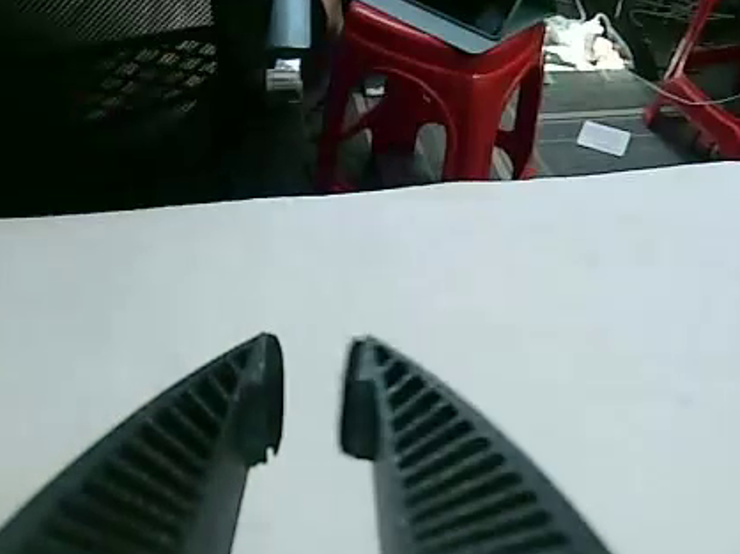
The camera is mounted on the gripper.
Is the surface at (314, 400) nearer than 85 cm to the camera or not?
yes

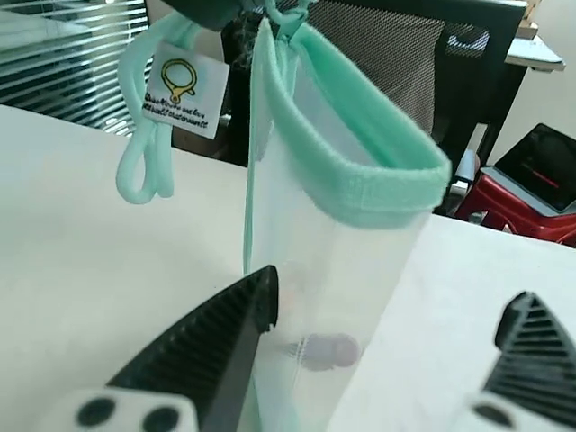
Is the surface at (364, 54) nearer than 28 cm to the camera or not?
no

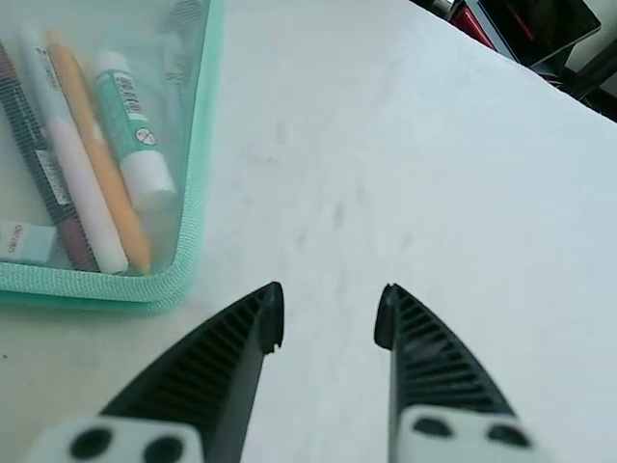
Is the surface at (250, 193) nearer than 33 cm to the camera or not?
yes

